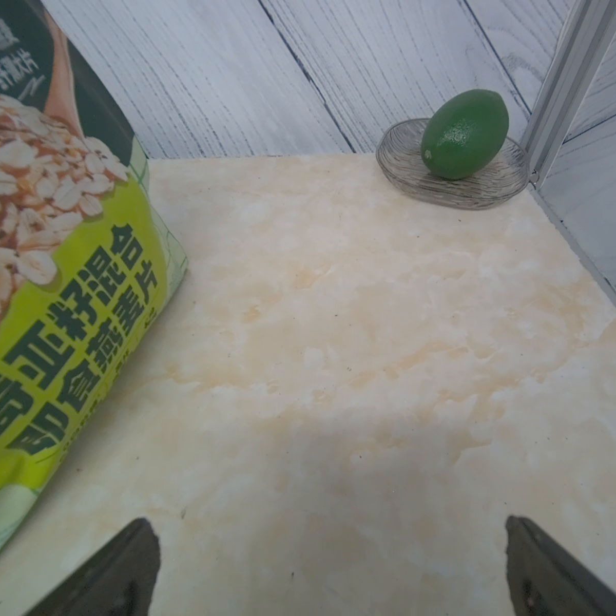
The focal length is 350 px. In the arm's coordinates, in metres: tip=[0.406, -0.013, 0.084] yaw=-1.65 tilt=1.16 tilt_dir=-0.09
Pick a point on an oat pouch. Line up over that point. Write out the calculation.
Oat pouch: at (19, 260)
Spot straight below the gripper: (334, 562)
Gap right in the image ≈ -0.122 m
Gap up in the image ≈ 0.078 m
Image right, in the arm's axes = (cos(yaw), sin(yaw)) = (cos(-1.65), sin(-1.65)) = (-0.079, -0.997)
Image up, in the arm's axes = (-sin(yaw), cos(yaw)) = (0.997, -0.079)
Move = gap right × image right + gap up × image up = -0.122 × (-0.079, -0.997) + 0.078 × (0.997, -0.079) = (0.087, 0.115) m
New position = tip + move = (0.406, -0.013) + (0.087, 0.115) = (0.493, 0.102) m
Length of the move = √(0.087² + 0.115²) = 0.144 m
Lined up already (within 0.02 m)? 0.144 ≥ 0.02, so no
